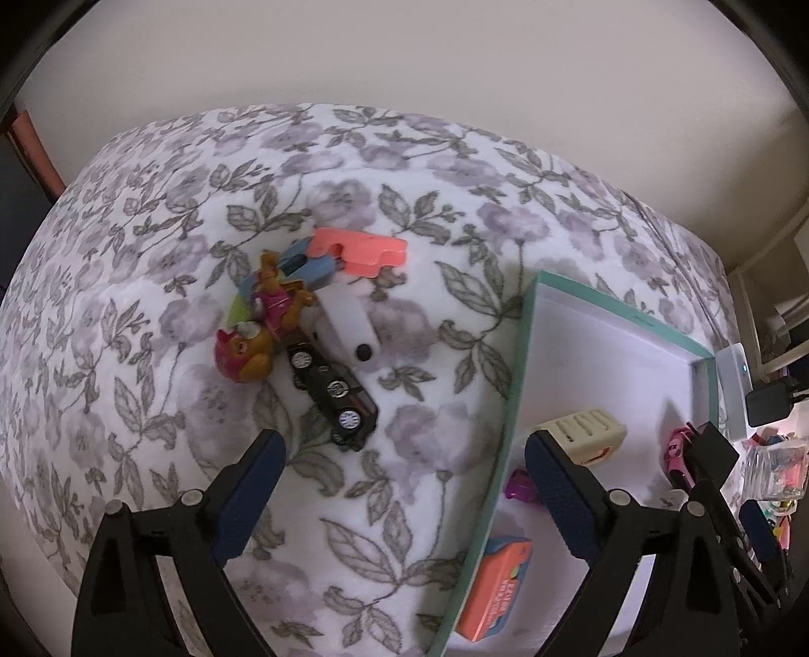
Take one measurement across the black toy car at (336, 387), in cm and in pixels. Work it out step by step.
Actual size ≈ 2.7 cm
Opposite edges: (314, 402), (354, 376)
Size in the image = √((354 - 314)² + (402 - 376)²) = 48 px
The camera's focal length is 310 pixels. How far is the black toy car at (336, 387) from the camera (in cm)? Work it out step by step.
Depth = focal length × actual size / size in the image = 310 × 2.7 / 48 = 17.4 cm
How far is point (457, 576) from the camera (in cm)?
15.6
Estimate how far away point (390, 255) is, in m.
0.224
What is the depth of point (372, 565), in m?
0.156
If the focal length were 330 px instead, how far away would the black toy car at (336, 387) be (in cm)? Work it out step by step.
Depth = focal length × actual size / size in the image = 330 × 2.7 / 48 = 18.6 cm
